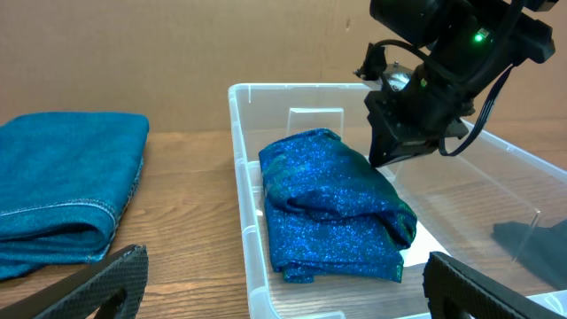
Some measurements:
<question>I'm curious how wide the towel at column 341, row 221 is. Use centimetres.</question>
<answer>14.4 centimetres</answer>
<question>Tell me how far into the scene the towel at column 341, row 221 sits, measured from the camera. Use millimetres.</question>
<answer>293 millimetres</answer>
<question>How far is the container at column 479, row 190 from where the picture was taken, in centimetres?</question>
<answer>32.8 centimetres</answer>
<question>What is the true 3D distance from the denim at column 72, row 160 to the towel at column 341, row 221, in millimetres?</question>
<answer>347 millimetres</answer>
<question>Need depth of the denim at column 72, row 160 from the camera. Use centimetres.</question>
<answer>36.8 centimetres</answer>
